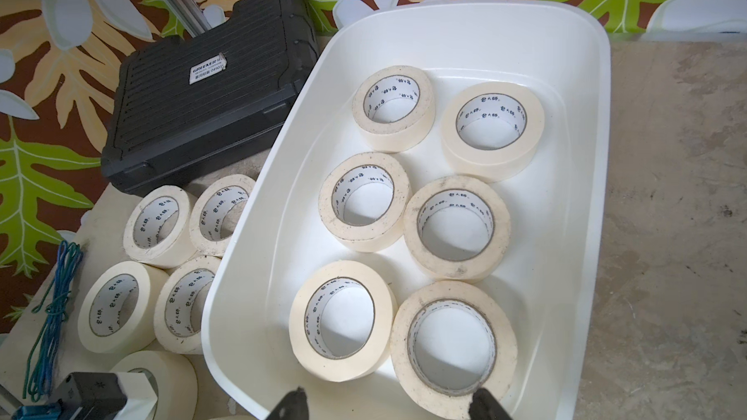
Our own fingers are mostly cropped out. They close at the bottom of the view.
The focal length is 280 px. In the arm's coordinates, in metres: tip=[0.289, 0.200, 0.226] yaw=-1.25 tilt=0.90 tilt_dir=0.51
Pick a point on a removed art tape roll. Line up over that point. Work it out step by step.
Removed art tape roll: at (445, 401)
Where the gripper would land: (430, 389)
Error right in the image ≈ 0.014 m
Error up in the image ≈ -0.009 m
Image right, in the arm's axes = (cos(yaw), sin(yaw)) = (cos(-1.25), sin(-1.25)) = (0.315, -0.949)
Image up, in the arm's axes = (-sin(yaw), cos(yaw)) = (0.949, 0.315)
Move = error right × image right + error up × image up = 0.014 × (0.315, -0.949) + (-0.009) × (0.949, 0.315) = (-0.004, -0.016) m
New position = tip + move = (0.289, 0.200) + (-0.004, -0.016) = (0.285, 0.184) m
Distance to move = √((-0.004)² + (-0.016)²) = 0.016 m
Lined up before the move (within 0.02 m)? 0.016 < 0.02, so yes
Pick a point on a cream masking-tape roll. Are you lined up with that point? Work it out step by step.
Cream masking-tape roll: at (492, 120)
Where the gripper would land: (430, 389)
Error right in the image ≈ 0.099 m
Error up in the image ≈ 0.307 m
Image right, in the arm's axes = (cos(yaw), sin(yaw)) = (cos(-1.25), sin(-1.25)) = (0.315, -0.949)
Image up, in the arm's axes = (-sin(yaw), cos(yaw)) = (0.949, 0.315)
Move = error right × image right + error up × image up = 0.099 × (0.315, -0.949) + 0.307 × (0.949, 0.315) = (0.323, 0.003) m
New position = tip + move = (0.289, 0.200) + (0.323, 0.003) = (0.612, 0.203) m
Distance to move = √(0.323² + 0.003²) = 0.323 m
Lined up (within 0.02 m)? 0.323 ≥ 0.02, so no
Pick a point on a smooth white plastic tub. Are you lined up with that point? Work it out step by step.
Smooth white plastic tub: at (536, 44)
Where the gripper would land: (430, 389)
Error right in the image ≈ 0.148 m
Error up in the image ≈ 0.351 m
Image right, in the arm's axes = (cos(yaw), sin(yaw)) = (cos(-1.25), sin(-1.25)) = (0.315, -0.949)
Image up, in the arm's axes = (-sin(yaw), cos(yaw)) = (0.949, 0.315)
Move = error right × image right + error up × image up = 0.148 × (0.315, -0.949) + 0.351 × (0.949, 0.315) = (0.380, -0.030) m
New position = tip + move = (0.289, 0.200) + (0.380, -0.030) = (0.669, 0.170) m
Distance to move = √(0.380² + (-0.030)²) = 0.381 m
Lined up (within 0.02 m)? 0.381 ≥ 0.02, so no
